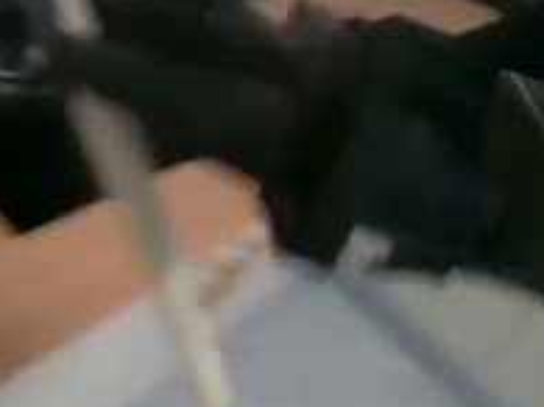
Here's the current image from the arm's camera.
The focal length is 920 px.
Report the depth value at pixel (x=93, y=327). Report lengths in m.
0.729
Camera distance of pixel (x=408, y=377)? Report lengths in m.
2.276
what depth is pixel (x=32, y=196) at
Report lengths in m.
0.789
How much distance separates the camera from pixel (x=205, y=238)? Report lengths in m.
0.907
How far apart are pixel (x=205, y=238) and pixel (x=32, y=196) in real space, point to point? Report lengths in m.
0.191
